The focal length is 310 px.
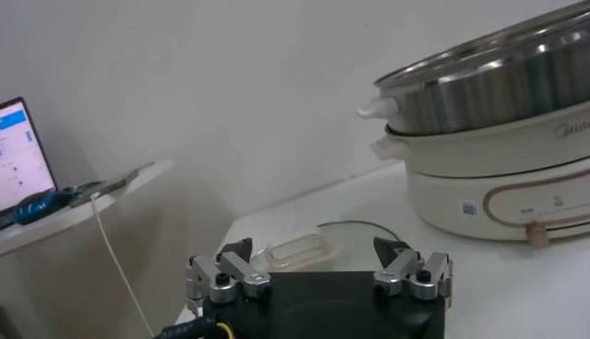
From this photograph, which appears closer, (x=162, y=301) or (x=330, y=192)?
(x=330, y=192)

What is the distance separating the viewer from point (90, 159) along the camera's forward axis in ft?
2.691

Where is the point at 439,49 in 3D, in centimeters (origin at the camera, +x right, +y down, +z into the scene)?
(32.0, -27.8, 67.1)

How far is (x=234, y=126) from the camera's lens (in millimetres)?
764

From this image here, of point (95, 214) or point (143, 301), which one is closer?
point (95, 214)

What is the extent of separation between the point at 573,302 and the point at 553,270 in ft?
0.134

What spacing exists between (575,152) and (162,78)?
77.9 centimetres

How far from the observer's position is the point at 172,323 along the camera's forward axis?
3.107ft

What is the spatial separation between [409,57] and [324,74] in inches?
7.60

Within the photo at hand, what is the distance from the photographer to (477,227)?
0.351m

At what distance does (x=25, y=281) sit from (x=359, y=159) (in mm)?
1098

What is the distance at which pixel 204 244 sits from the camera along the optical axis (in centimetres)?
86.4

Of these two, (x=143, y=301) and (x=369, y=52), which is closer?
(x=369, y=52)

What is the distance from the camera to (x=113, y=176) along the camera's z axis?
32.56 inches

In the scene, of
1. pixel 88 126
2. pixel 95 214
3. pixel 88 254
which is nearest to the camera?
pixel 95 214

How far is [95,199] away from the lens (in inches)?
16.76

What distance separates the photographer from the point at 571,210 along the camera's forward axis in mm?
299

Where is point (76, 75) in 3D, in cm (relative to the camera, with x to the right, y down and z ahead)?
(-55.1, -24.8, 76.0)

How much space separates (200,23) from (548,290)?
0.770 m

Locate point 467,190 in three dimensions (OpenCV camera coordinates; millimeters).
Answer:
(195, 18, 342)

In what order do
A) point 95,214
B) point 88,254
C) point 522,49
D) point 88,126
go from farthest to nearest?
point 88,254
point 88,126
point 95,214
point 522,49

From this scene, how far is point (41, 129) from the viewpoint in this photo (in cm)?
80.8

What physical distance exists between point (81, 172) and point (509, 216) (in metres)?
0.966
